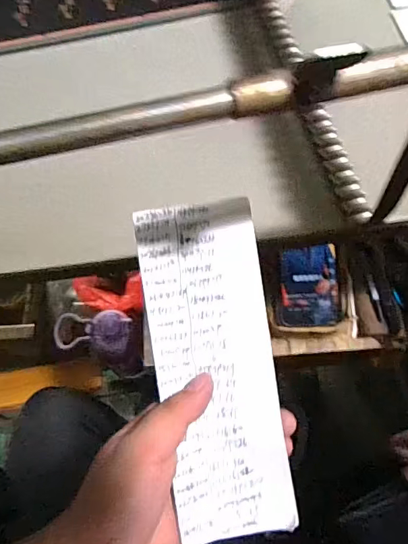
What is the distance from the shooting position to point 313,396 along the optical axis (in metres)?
1.024

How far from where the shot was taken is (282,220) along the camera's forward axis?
35.2 centimetres

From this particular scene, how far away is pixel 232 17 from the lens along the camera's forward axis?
0.451m

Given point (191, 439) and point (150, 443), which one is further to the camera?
point (191, 439)

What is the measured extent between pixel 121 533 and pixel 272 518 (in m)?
0.100

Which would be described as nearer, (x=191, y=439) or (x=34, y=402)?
(x=191, y=439)

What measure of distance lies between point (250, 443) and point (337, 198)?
7.77 inches

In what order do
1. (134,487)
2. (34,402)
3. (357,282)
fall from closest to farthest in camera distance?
(134,487) → (357,282) → (34,402)

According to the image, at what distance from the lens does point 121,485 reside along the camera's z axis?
0.239m

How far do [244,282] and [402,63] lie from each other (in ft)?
0.488

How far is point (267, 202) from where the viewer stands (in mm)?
360

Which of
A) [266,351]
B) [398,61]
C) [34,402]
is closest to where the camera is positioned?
[398,61]

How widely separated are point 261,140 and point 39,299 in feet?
1.769

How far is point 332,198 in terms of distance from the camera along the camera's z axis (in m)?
0.353

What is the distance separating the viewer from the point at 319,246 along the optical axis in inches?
21.43

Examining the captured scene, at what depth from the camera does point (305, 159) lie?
1.224 ft

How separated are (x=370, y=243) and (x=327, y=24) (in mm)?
263

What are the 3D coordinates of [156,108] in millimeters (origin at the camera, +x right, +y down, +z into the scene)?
(-18, -63, 170)

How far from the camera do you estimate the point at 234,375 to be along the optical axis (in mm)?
282

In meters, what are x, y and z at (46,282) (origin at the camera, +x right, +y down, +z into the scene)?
(-0.275, 0.019, 0.783)

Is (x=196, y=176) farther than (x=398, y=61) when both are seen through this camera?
Yes

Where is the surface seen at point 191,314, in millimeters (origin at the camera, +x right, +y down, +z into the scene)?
(-8, 27, 284)

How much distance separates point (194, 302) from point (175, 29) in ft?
1.012
